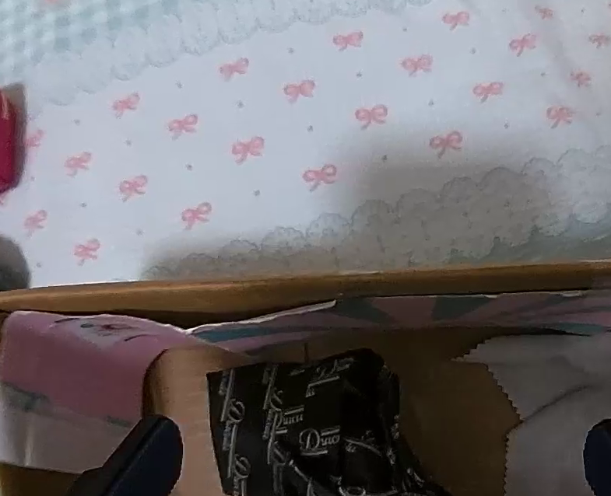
**Question:** Does the photo show an open cardboard box?
**Answer:** Yes

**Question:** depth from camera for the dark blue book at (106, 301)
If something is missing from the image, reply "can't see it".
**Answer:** can't see it

**Question:** The surface at (324, 75) is it farther from camera than the surface at (510, 341)?
**Answer:** Yes

